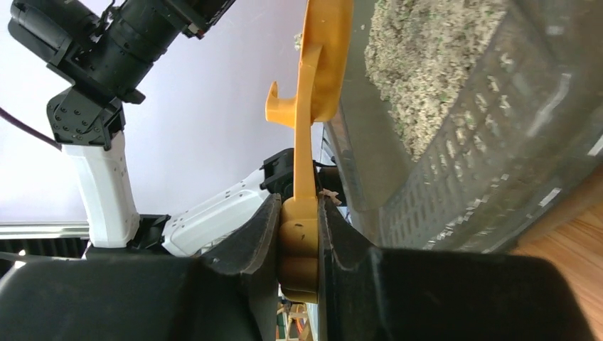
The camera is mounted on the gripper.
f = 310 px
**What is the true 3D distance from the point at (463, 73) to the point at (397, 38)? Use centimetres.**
13.1 centimeters

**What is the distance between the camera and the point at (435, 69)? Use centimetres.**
27.3 centimeters

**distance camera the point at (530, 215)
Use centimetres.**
12.4 centimeters

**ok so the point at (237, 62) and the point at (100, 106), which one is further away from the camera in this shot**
the point at (237, 62)

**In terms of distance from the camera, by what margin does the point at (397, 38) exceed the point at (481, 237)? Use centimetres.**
19.8 centimeters

